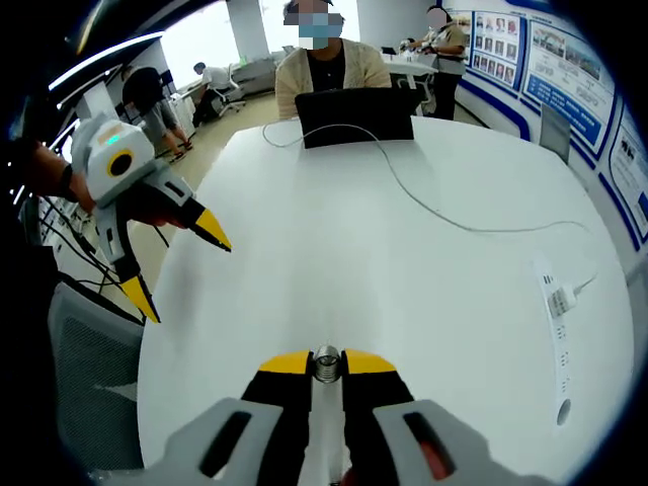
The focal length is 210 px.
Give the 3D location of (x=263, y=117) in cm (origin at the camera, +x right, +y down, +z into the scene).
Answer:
(-87.3, -179.4, 237.9)

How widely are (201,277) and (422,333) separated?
0.270 meters

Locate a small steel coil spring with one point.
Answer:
(325, 362)

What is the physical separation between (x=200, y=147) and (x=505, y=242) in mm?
3048

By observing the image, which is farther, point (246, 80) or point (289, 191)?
point (246, 80)

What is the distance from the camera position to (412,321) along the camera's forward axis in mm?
193

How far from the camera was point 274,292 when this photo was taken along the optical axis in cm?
22.6

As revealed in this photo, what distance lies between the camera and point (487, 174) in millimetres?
306

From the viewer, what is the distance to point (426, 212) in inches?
10.49

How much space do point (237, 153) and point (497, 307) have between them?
54.1 centimetres

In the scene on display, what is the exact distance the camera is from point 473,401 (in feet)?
0.443

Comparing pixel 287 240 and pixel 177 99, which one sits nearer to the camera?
pixel 287 240

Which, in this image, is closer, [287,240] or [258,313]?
[258,313]

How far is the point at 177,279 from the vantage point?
24.5 centimetres

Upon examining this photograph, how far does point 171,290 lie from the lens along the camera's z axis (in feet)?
0.776

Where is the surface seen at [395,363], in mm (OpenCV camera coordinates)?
(63, 107, 173)

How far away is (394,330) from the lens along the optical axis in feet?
0.626

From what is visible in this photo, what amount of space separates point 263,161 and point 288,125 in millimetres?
171
